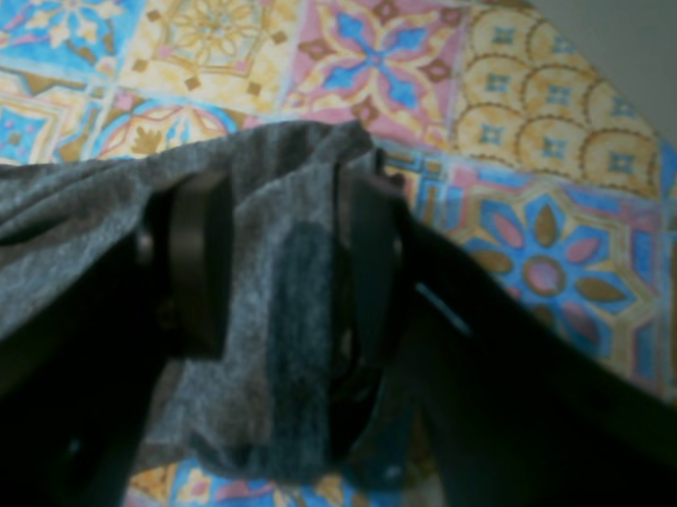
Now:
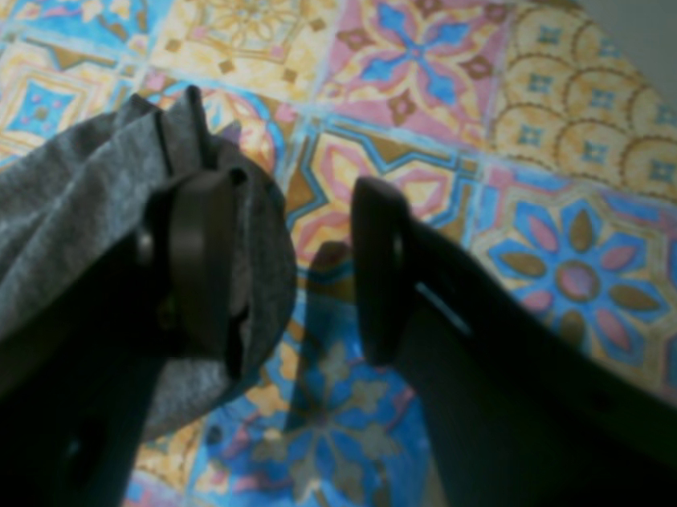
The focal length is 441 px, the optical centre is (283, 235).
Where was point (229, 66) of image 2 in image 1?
[195, 83]
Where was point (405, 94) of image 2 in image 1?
[368, 100]
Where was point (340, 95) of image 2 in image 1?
[304, 105]
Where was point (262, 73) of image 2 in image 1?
[227, 87]
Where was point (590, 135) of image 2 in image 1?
[549, 131]
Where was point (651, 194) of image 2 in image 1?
[611, 186]
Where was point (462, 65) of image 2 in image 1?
[421, 69]
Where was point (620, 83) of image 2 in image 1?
[575, 78]
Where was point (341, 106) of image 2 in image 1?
[306, 115]
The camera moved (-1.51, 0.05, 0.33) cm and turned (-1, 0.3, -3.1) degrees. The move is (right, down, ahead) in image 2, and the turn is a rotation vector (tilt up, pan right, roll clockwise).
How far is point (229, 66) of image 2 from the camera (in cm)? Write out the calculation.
Same point in image 1: (195, 83)
Lens distortion: small
Corrected for the turn = (195, 83) rotated by (1, -0.3, 3.1) degrees = (201, 70)
Shift in x = 201 - 229 = -28 px
Pixels from centre = 201 - 283 = -82 px
Depth = (focal length * move right - pixels from centre * move ahead) / shift = (441 * (-1.51) - (-82) * 0.33) / (-28) = (-665.91 - (-27.06)) / (-28) = -638.85 / (-28) = 22.8 cm
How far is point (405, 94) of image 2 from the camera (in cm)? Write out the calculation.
Same point in image 1: (368, 100)
Lens distortion: small
Corrected for the turn = (368, 100) rotated by (1, -0.3, 3.1) degrees = (373, 96)
Shift in x = 373 - 405 = -32 px
Pixels from centre = 373 - 283 = 90 px
Depth = (focal length * move right - pixels from centre * move ahead) / shift = (441 * (-1.51) - 90 * 0.33) / (-32) = (-665.91 - 29.7) / (-32) = -695.61 / (-32) = 21.7 cm
